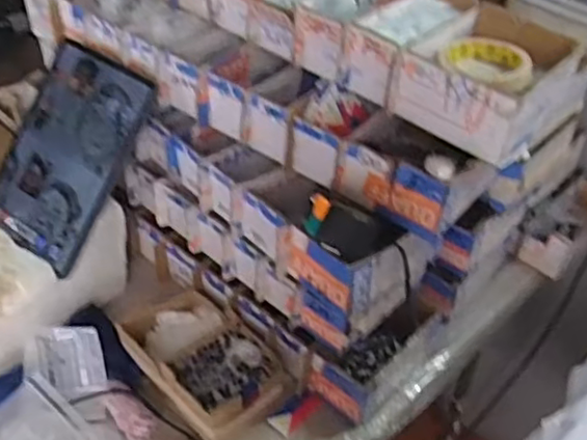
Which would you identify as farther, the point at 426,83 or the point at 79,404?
the point at 79,404

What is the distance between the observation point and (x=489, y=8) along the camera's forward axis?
715 millimetres

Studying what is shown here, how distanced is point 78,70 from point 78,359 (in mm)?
345

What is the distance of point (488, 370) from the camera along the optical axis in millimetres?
1346

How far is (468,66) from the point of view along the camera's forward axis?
0.714 m

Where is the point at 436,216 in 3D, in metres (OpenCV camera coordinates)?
(0.141, -0.004, 0.631)

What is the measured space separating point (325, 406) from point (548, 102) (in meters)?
0.428

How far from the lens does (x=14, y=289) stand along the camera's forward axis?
773 millimetres

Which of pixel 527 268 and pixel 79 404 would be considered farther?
pixel 527 268

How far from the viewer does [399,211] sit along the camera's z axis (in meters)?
0.654

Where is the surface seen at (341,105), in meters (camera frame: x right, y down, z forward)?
(0.053, -0.123, 0.706)

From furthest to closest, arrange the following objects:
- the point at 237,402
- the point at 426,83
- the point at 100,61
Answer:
1. the point at 100,61
2. the point at 237,402
3. the point at 426,83

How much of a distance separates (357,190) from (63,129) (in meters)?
0.380

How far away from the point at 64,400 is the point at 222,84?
1.302ft

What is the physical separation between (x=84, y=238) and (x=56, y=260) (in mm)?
42

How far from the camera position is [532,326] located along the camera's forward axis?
4.033ft

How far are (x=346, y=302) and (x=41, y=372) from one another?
364 mm

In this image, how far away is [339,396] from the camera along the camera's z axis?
0.774 m

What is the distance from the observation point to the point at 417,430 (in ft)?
5.090

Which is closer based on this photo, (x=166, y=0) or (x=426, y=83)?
(x=426, y=83)

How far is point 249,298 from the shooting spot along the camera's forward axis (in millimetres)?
817

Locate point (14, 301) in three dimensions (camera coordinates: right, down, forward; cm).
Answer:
(-30.4, 9.0, 77.1)

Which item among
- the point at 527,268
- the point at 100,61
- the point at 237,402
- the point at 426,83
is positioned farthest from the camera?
the point at 527,268
